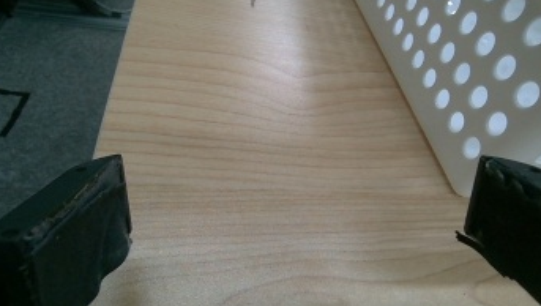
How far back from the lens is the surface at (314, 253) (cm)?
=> 12.5 centimeters
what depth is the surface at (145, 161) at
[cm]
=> 13.3 centimeters
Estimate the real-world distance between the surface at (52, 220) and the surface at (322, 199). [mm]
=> 102 millimeters
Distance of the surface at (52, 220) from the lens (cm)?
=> 5.9 centimeters
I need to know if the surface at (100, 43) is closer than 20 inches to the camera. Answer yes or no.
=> no
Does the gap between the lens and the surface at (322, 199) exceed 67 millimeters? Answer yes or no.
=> yes
